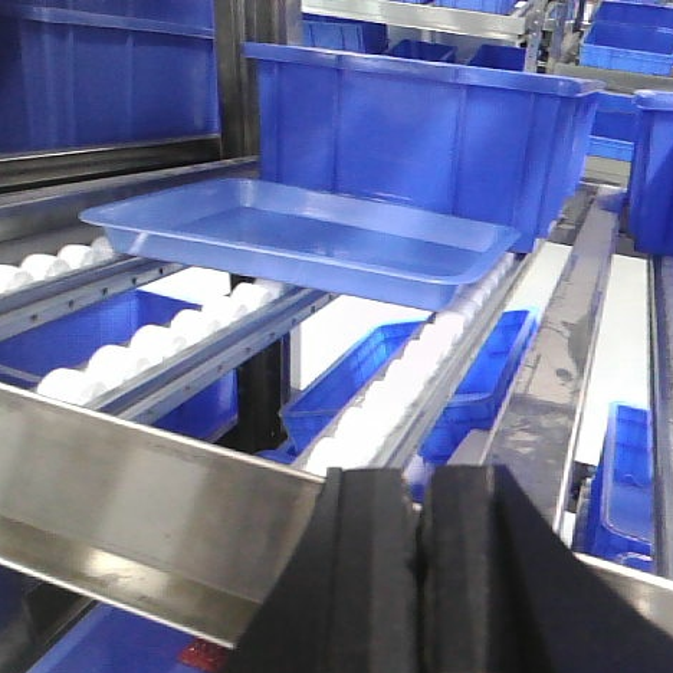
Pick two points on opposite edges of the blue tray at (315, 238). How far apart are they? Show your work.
True span ≈ 30.9 cm
Endpoints: (118, 202), (487, 271)
Apparent span = sqrt((487 - 118)^2 + (271 - 202)^2) = 375 px
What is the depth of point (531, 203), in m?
0.70
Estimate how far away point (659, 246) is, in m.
0.83
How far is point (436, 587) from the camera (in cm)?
8.7
